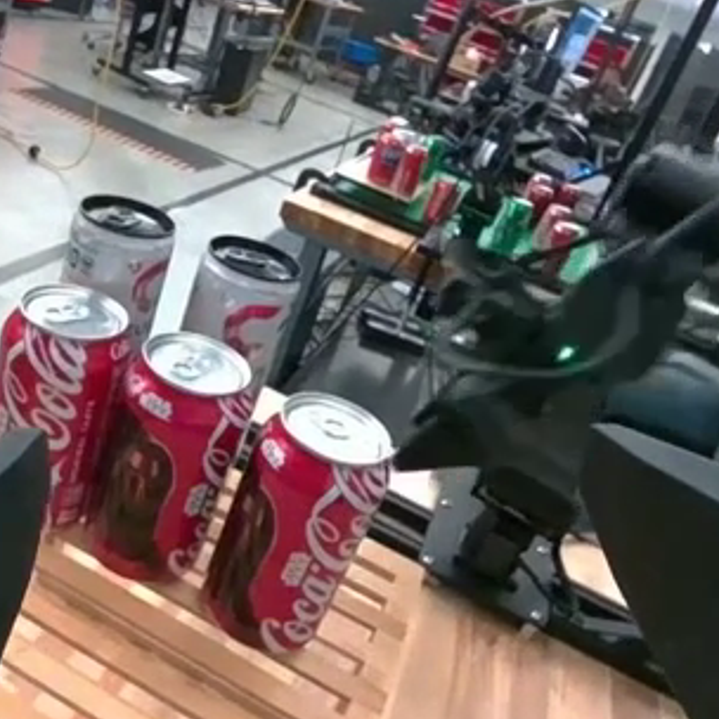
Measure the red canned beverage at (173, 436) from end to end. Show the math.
True size ≈ 12.9 cm
Opposite edges: (127, 577), (207, 337)
Size in pixels = √((207 − 127)² + (577 − 337)²) = 253 px
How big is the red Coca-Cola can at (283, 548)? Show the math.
True size ≈ 13.0 cm
Opposite edges: (242, 639), (351, 403)
Size in pixels = √((351 − 242)² + (639 − 403)²) = 260 px
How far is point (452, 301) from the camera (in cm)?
50.8
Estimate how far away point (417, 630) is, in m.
0.67
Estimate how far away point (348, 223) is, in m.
1.75
